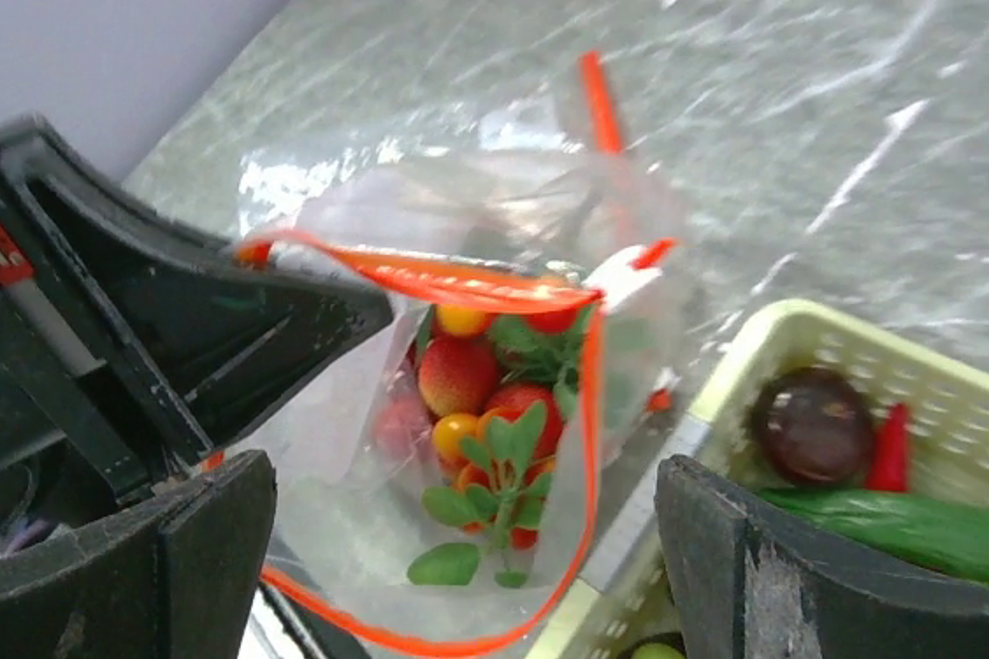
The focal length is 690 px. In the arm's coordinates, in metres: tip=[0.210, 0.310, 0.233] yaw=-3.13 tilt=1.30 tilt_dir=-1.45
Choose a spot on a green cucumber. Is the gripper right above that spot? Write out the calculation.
Green cucumber: at (967, 542)
Going straight down, the gripper lands at: (614, 554)
Offset right in the picture: about 0.129 m
Offset up in the picture: about 0.005 m
Picture right, in the arm's axes = (cos(yaw), sin(yaw)) = (cos(-3.13), sin(-3.13)) = (-1.000, -0.012)
Picture up, in the arm's axes = (-sin(yaw), cos(yaw)) = (0.012, -1.000)
Move = offset right * picture right + offset up * picture up = 0.129 * (-1.000, -0.012) + 0.005 * (0.012, -1.000) = (-0.129, -0.007) m
Target = tip + move = (0.210, 0.310) + (-0.129, -0.007) = (0.081, 0.303) m
Distance to move = sqrt((-0.129)^2 + (-0.007)^2) = 0.129 m
Lined up (within 0.02 m)? 0.129 >= 0.02, so no
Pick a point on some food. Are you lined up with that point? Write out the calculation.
Food: at (812, 422)
Going straight down, the gripper lands at: (614, 554)
Offset right in the picture: about 0.081 m
Offset up in the picture: about 0.053 m
Picture right, in the arm's axes = (cos(yaw), sin(yaw)) = (cos(-3.13), sin(-3.13)) = (-1.000, -0.012)
Picture up, in the arm's axes = (-sin(yaw), cos(yaw)) = (0.012, -1.000)
Move = offset right * picture right + offset up * picture up = 0.081 * (-1.000, -0.012) + 0.053 * (0.012, -1.000) = (-0.080, -0.054) m
Target = tip + move = (0.210, 0.310) + (-0.080, -0.054) = (0.130, 0.256) m
Distance to move = sqrt((-0.080)^2 + (-0.054)^2) = 0.097 m
Lined up (within 0.02 m)? 0.097 >= 0.02, so no
